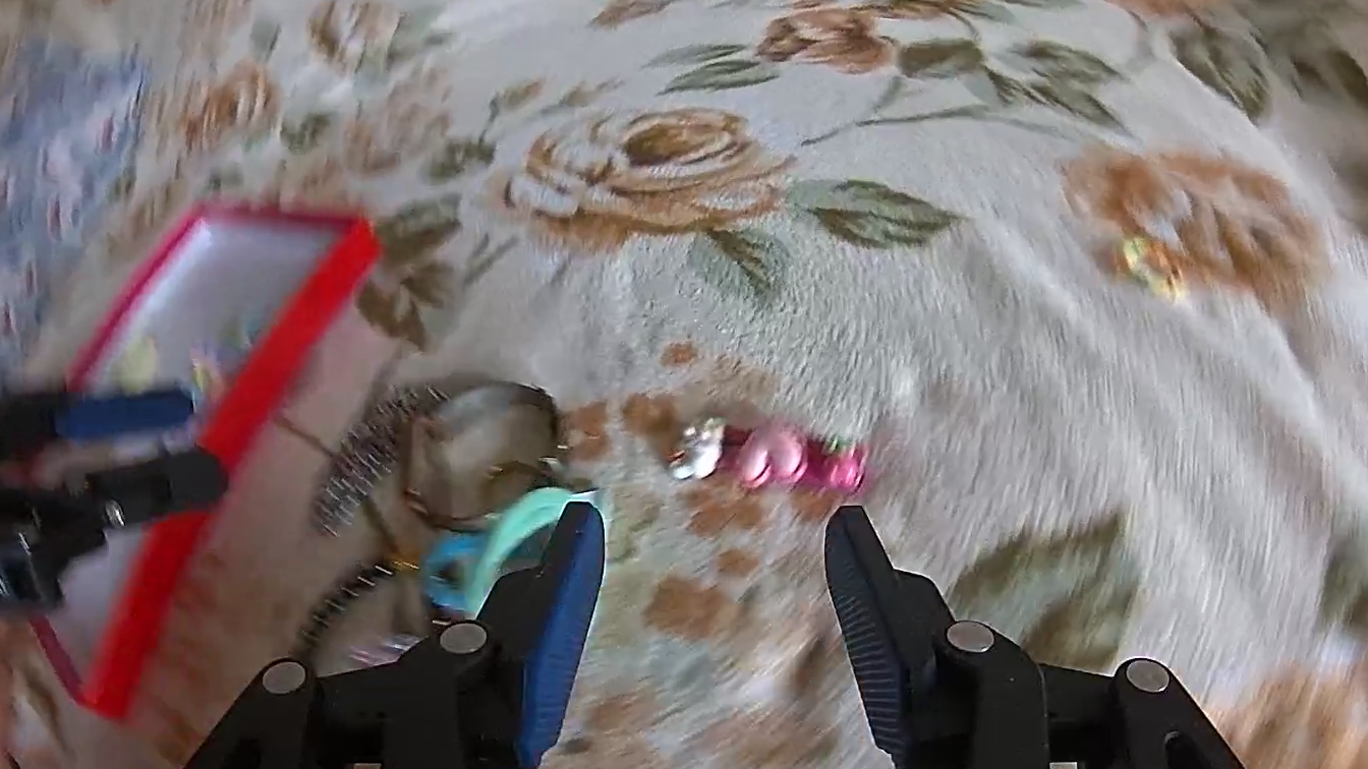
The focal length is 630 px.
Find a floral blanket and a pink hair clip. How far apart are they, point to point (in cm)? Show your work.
Floral blanket: at (991, 69), depth ≈ 31.0 cm
Pink hair clip: at (772, 456), depth ≈ 18.0 cm
Gap in the image plane ≈ 24.4 cm
Depth gap = 31.0 - 18.0 = 13.0 cm
Total distance = √(gap in the image plane² + depth gap²) = √(24.4² + 13.0²) = 27.6 cm
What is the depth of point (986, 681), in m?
0.07
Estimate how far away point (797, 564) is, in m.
0.17
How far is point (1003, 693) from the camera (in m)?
0.06
